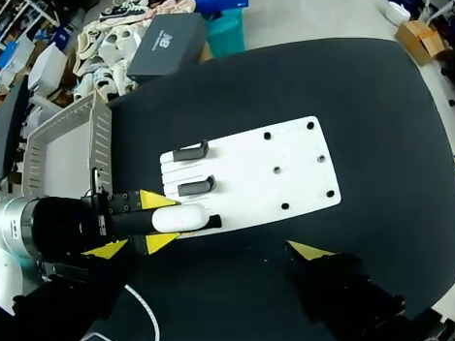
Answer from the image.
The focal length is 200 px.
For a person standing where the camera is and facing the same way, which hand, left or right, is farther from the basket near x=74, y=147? Right
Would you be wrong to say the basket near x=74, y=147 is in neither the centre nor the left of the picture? Yes
